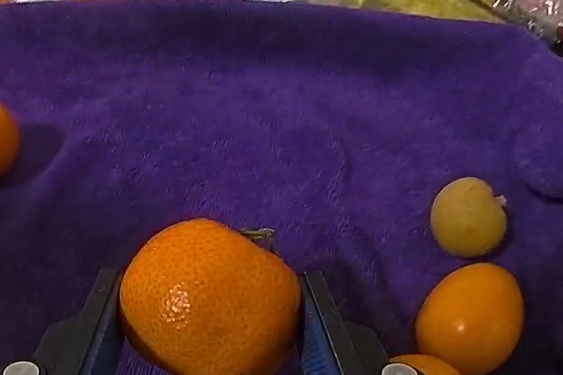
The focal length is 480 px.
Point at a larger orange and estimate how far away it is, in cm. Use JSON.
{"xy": [207, 304], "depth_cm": 9.7}
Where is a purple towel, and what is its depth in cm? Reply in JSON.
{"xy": [316, 125], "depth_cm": 20.8}
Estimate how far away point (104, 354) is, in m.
0.09
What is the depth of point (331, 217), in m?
0.17
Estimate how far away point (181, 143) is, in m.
0.21
